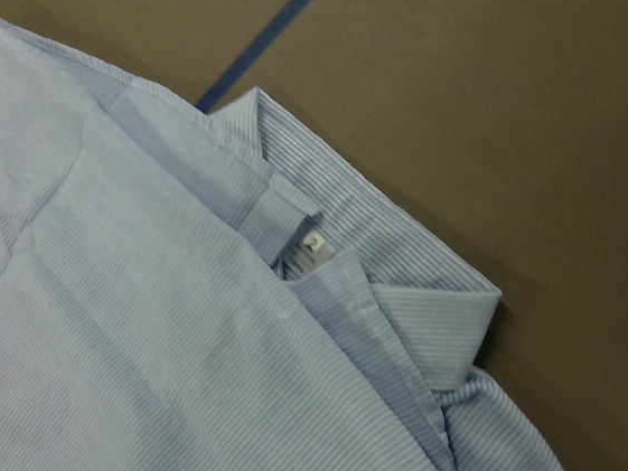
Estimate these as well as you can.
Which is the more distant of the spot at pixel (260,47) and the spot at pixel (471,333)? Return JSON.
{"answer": "spot at pixel (260,47)"}
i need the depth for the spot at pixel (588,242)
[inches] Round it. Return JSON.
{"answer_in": 9}
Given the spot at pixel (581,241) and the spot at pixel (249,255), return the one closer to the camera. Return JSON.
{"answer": "spot at pixel (581,241)"}
